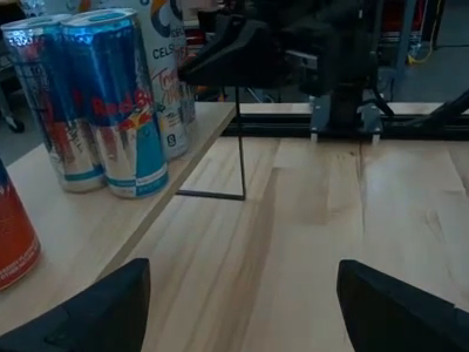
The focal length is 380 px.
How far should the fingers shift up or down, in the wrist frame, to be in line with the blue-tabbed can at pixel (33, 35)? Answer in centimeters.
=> 8 centimetres up.
